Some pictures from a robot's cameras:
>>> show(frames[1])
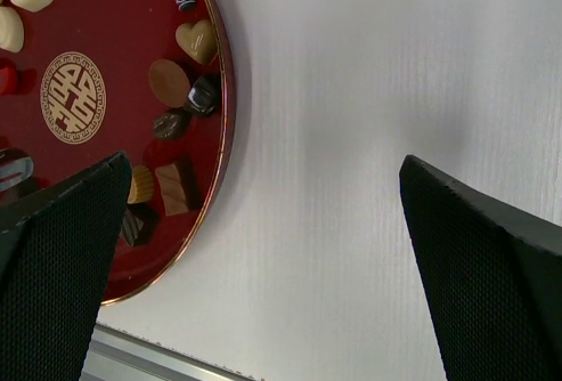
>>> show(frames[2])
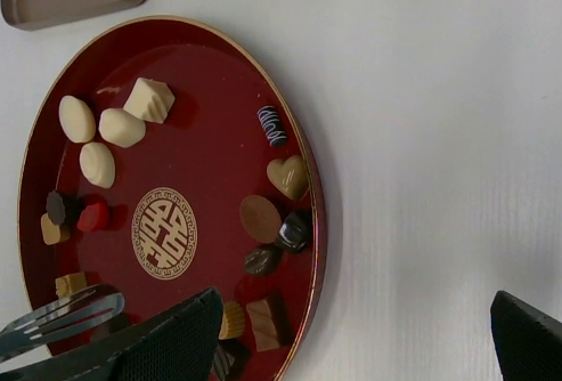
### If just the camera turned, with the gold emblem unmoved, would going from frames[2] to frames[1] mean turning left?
no

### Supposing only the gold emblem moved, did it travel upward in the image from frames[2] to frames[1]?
yes

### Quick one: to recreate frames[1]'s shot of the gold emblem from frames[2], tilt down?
yes

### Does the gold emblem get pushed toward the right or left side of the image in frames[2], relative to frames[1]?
right

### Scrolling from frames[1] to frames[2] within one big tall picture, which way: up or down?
up

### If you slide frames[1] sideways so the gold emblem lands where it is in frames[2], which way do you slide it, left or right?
right

